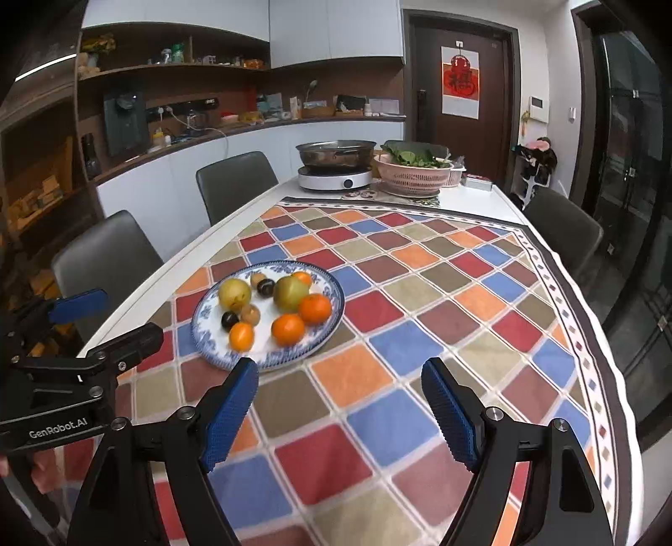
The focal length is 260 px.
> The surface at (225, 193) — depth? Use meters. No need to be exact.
around 0.83 meters
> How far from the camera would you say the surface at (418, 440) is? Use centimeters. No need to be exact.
around 20 centimeters
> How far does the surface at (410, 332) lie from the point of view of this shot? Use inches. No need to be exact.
around 12 inches
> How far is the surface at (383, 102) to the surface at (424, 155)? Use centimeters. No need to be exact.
around 134 centimeters
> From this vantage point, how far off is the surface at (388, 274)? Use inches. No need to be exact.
around 16 inches
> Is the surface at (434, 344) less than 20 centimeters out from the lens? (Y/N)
N
